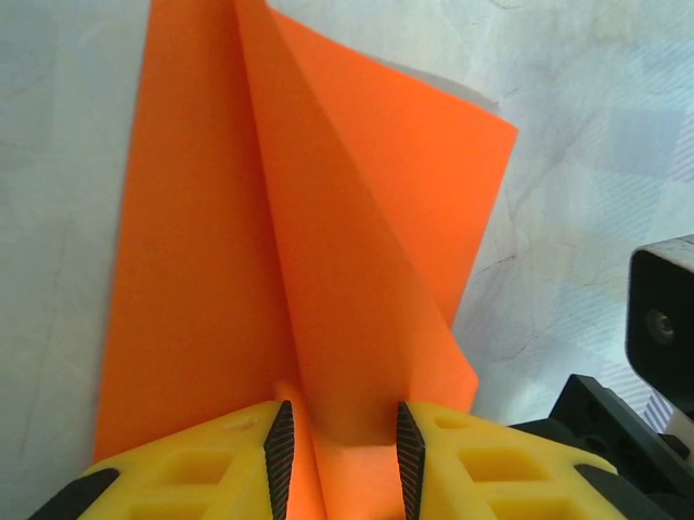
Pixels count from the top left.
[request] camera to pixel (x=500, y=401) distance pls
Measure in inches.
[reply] 7.3
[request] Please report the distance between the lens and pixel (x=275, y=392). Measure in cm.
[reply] 9.2
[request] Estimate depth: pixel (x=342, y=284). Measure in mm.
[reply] 91
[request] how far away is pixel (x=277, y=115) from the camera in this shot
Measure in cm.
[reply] 7.2
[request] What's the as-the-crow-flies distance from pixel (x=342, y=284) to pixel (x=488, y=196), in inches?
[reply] 2.5
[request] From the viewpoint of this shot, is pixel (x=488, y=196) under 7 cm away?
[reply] No
